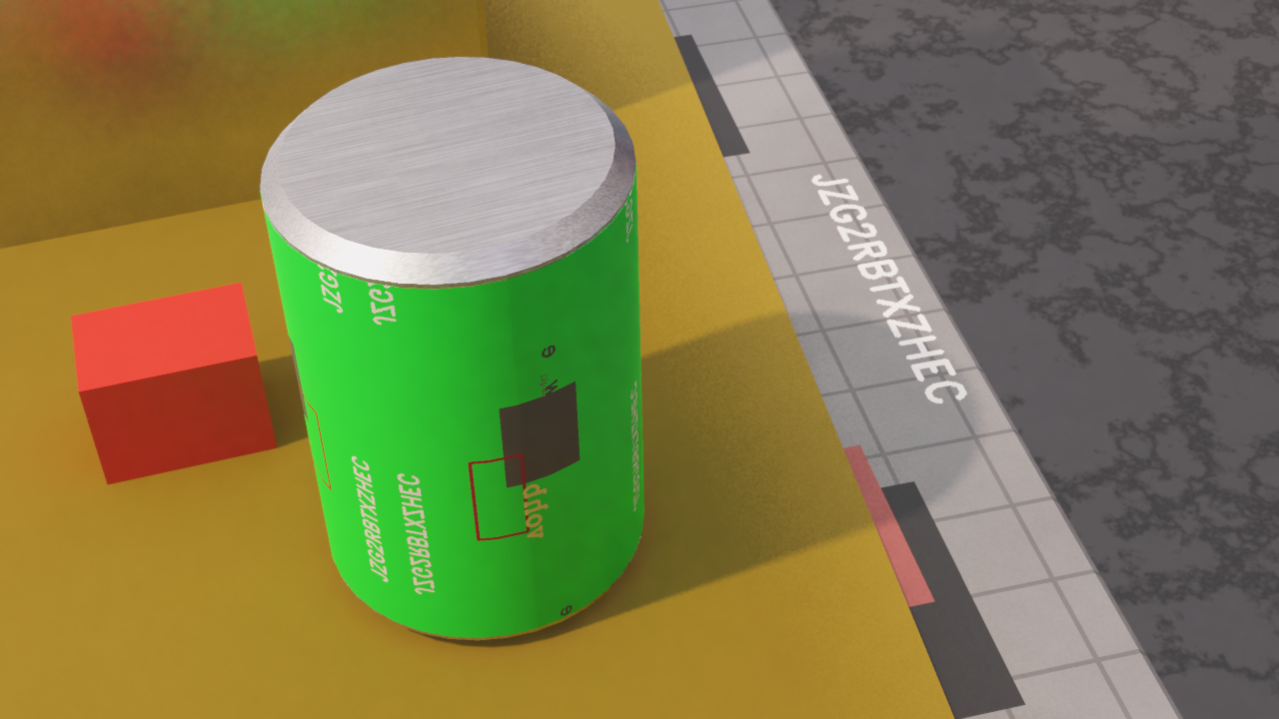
How much is the distance from pixel (498, 440) to the can @ (466, 339) (mm)? A rough figure will do. Digits only.
28
Now find how far pixel (490, 127) is from the block @ (171, 382). [mm] A rough figure will do. Digits only.
117
the block @ (171, 382) or the can @ (466, 339) nearer to camera
can
What is the depth value of pixel (245, 396) (mm)? A rough figure will do. Digits only.
433
More than 500 mm between the camera and pixel (1100, 485)? Return a boolean.
True
